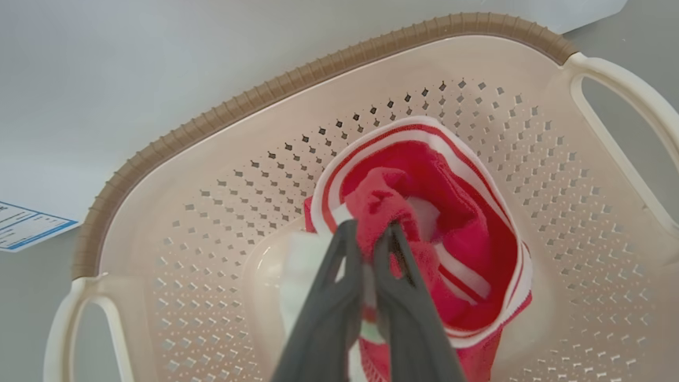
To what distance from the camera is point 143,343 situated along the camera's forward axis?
0.721 ft

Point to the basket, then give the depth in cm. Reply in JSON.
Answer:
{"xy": [350, 54], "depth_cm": 21.5}

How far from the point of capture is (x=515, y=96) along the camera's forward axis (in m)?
0.21

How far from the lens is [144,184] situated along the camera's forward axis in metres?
0.23

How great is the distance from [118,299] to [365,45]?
0.628 ft

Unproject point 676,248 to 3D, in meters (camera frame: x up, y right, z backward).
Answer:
(-0.026, 0.147, -0.153)

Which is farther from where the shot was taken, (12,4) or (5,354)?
(5,354)

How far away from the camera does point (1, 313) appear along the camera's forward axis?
0.35m

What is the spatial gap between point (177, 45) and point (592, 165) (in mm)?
220

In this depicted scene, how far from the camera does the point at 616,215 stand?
18.3 cm

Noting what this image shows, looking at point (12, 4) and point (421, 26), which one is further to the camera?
point (421, 26)

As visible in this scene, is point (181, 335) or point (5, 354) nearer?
point (181, 335)

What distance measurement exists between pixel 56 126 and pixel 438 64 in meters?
0.21

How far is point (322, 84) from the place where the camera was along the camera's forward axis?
0.706 ft

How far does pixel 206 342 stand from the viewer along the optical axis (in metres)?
0.26

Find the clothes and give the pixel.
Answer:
(428, 217)

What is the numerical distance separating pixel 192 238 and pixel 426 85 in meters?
0.18

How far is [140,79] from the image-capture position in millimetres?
204

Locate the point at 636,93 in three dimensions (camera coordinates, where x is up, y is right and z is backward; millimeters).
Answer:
(40, 124, -144)
